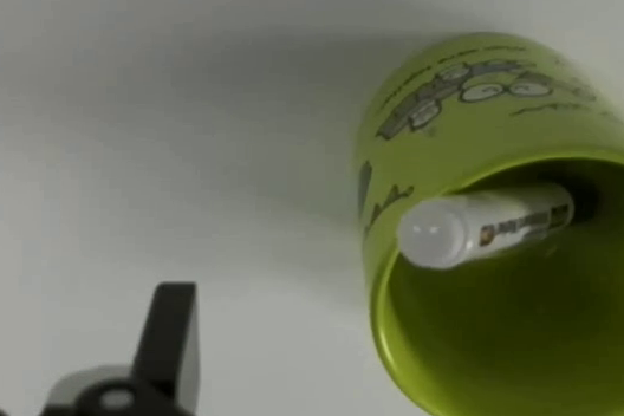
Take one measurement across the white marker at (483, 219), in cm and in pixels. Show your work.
Physical size ≈ 1.4 cm
Edge pixels: (478, 193), (492, 255)
Size in the image = √((492 - 478)² + (255 - 193)²) = 64 px
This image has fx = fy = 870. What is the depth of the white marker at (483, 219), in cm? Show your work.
Depth = focal length · physical size / size in the image = 870 · 1.4 / 64 = 19.0 cm
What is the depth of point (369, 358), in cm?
33.6
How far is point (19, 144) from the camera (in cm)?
29.8
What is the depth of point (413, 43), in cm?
27.7
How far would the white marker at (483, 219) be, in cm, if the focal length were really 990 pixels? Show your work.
Depth = focal length · physical size / size in the image = 990 · 1.4 / 64 = 21.7 cm
